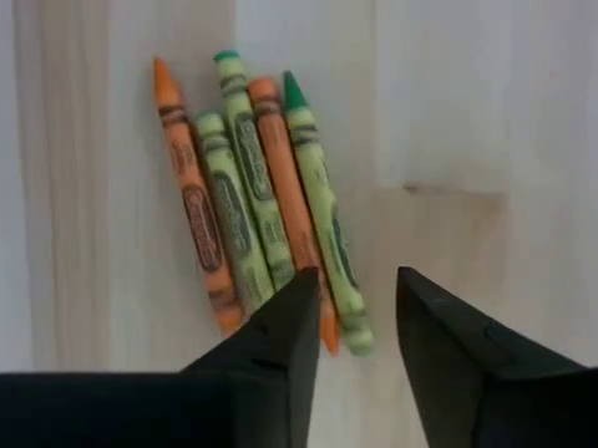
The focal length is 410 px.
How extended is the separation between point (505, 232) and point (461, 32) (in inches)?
2.58

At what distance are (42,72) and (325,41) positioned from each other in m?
0.096

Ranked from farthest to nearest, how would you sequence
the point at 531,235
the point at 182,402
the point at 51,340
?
the point at 51,340, the point at 531,235, the point at 182,402

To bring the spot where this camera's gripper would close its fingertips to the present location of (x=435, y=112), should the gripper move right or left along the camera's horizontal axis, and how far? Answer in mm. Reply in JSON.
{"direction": "right", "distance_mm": 26}

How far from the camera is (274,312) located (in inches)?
3.08

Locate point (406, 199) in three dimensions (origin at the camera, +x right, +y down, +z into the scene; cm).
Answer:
(3.5, -0.8, 13.0)

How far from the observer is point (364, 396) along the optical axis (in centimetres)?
13.5

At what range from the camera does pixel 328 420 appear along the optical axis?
0.448ft

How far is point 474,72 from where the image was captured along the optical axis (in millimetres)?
126

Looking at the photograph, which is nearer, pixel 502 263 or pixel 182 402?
pixel 182 402

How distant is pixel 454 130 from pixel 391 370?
8.1 cm

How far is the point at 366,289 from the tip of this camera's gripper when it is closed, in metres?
0.026

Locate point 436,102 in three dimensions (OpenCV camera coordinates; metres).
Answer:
(0.044, -0.039, 0.128)

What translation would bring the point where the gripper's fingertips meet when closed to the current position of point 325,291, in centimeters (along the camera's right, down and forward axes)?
(-1.0, 0.4, 2.1)

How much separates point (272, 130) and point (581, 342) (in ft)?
0.398

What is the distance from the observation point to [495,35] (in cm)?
12.5

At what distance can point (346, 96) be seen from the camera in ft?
0.430

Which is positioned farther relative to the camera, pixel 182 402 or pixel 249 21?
pixel 249 21

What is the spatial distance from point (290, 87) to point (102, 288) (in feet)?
0.304

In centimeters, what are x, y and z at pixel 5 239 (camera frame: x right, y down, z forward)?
(-10.1, 0.5, 14.7)

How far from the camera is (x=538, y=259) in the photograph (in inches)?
4.96

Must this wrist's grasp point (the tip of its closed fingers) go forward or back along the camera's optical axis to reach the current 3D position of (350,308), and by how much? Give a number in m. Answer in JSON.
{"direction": "forward", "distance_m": 0.020}

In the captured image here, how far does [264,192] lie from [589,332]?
0.115 m

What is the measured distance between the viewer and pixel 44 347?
0.482 feet

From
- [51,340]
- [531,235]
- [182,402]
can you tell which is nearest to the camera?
[182,402]

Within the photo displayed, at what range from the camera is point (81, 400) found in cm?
3.5

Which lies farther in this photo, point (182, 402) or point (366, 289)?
point (366, 289)
